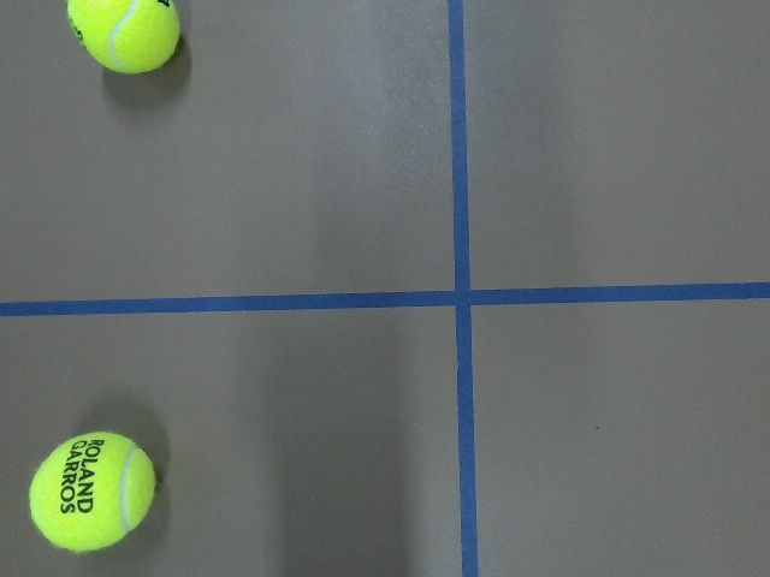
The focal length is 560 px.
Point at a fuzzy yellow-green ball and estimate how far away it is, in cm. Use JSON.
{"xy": [92, 492], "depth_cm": 31.6}
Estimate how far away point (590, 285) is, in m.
0.361
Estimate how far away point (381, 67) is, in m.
0.389
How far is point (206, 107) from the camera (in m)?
0.398
